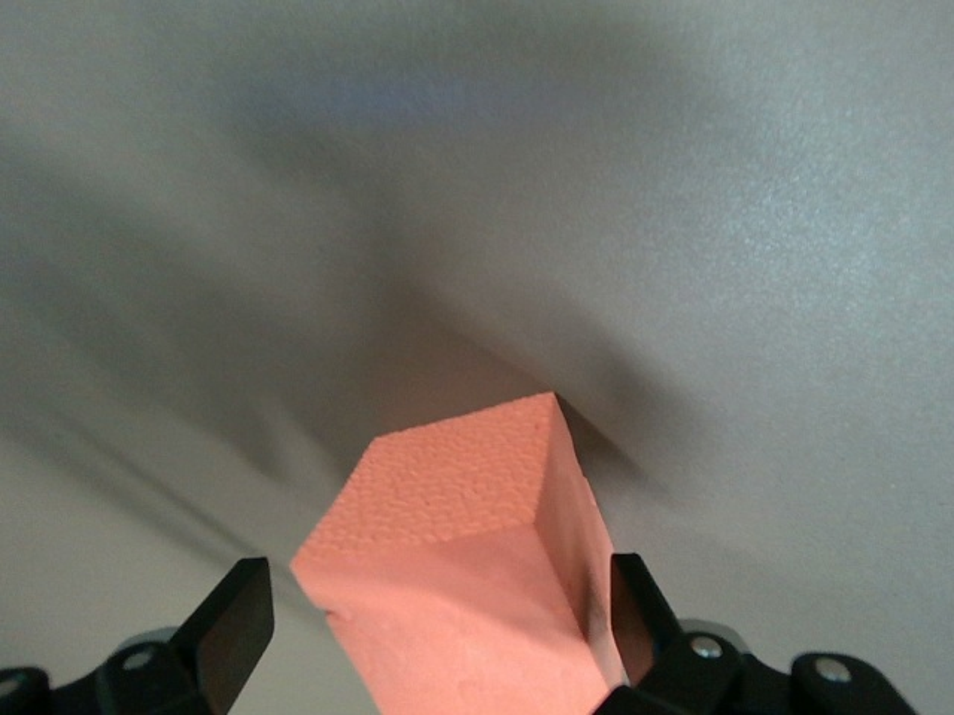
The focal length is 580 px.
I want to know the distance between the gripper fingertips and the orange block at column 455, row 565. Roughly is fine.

5 centimeters

